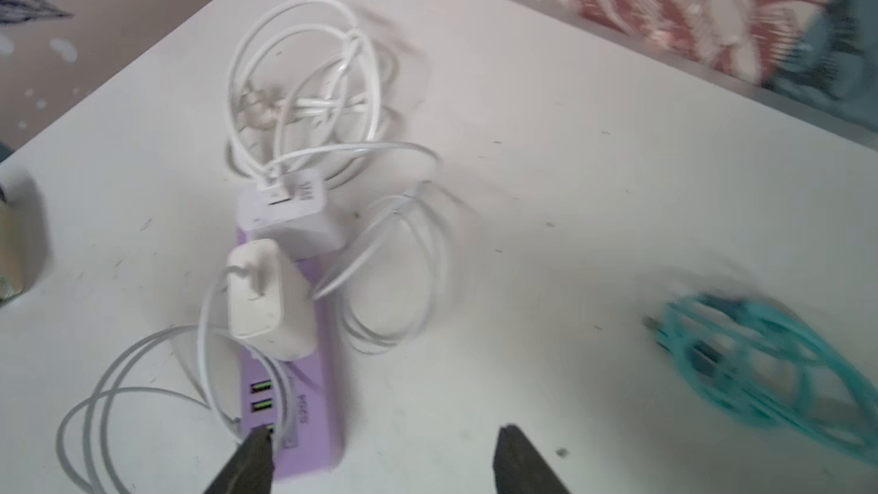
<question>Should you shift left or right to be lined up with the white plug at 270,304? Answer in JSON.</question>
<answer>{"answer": "left"}</answer>
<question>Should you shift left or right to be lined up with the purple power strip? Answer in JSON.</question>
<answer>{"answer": "left"}</answer>
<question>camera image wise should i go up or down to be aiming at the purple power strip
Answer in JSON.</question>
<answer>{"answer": "down"}</answer>
